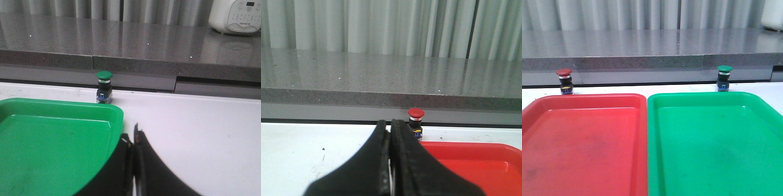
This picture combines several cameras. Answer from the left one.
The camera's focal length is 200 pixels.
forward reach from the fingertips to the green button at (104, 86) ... 13 inches
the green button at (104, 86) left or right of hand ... left
